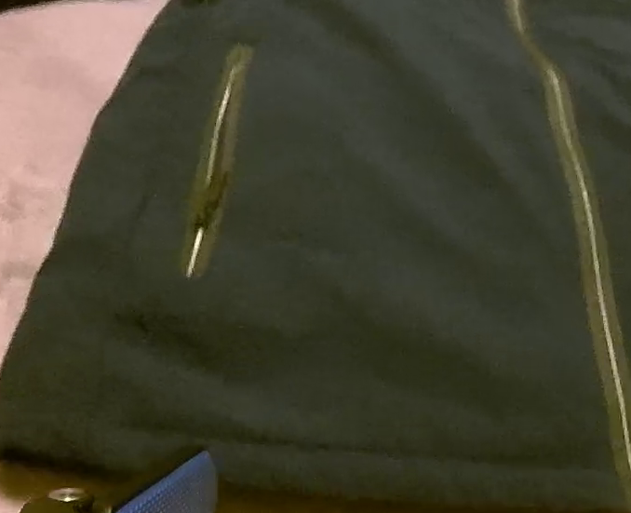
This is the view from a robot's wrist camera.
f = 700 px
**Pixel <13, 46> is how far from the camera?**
43.7 centimeters

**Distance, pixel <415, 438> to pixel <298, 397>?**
4.7 centimeters

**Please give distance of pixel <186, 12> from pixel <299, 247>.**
18.5 centimeters

